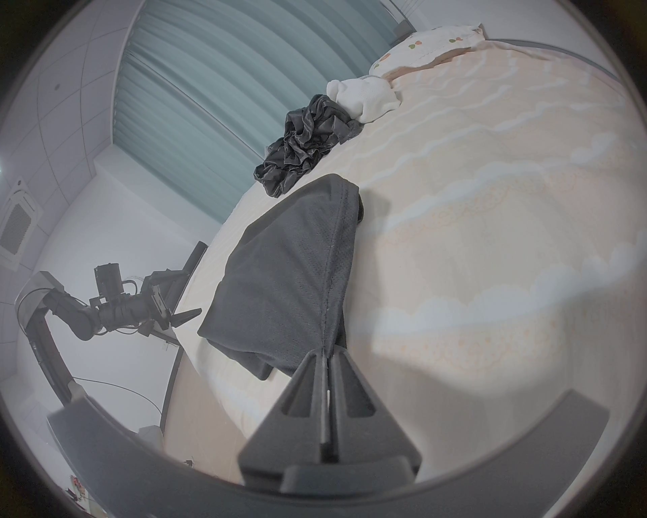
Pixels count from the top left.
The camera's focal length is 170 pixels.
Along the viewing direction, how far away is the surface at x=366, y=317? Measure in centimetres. Somewhere near 10.2 cm.
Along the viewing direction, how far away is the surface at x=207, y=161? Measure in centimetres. It's roughly 169.0 cm from the lens.
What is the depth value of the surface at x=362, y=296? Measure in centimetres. Close to 11.2 cm.
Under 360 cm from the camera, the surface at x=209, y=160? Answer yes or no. Yes.
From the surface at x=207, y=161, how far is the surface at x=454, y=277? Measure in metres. Roughly 2.476 m.
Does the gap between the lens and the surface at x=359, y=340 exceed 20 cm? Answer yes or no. No.
